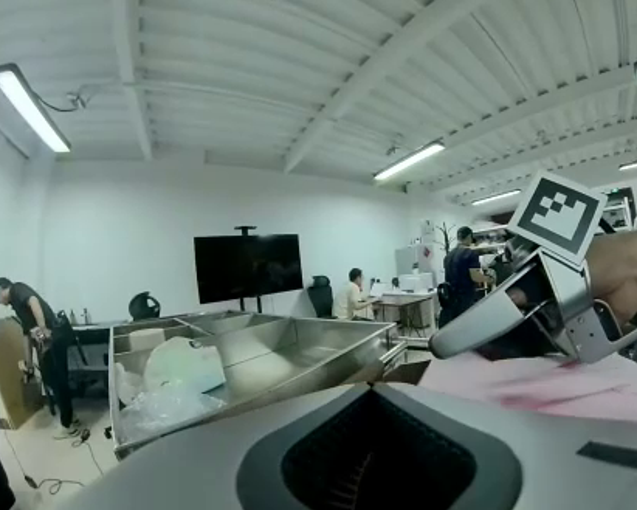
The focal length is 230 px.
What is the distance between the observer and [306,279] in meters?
3.400

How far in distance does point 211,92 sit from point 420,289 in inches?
134.10

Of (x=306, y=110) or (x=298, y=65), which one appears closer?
(x=298, y=65)

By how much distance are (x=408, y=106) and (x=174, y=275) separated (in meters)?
3.249

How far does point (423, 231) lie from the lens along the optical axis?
13.956 ft

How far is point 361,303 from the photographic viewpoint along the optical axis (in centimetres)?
292.1

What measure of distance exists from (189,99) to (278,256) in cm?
189.4

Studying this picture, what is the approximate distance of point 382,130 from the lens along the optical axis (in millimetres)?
2708

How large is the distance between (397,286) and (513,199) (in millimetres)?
3363

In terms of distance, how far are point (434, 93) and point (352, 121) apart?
38.41 inches

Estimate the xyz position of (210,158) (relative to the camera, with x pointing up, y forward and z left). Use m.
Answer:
(1.256, 2.990, 1.467)

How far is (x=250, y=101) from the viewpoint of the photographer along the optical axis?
2.131m

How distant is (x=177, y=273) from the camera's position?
2.686 metres

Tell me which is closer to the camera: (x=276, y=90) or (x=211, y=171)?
(x=276, y=90)

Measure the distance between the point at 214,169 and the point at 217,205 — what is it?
19.25 inches

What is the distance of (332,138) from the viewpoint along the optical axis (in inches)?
114.56

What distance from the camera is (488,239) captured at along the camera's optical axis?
487.4cm

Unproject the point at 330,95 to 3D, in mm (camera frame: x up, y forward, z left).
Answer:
(1578, 2090, -62)

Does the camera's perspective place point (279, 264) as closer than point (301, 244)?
Yes

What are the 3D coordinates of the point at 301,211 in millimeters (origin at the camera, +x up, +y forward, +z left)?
(644, 3513, 261)

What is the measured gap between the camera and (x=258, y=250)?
8.994 ft
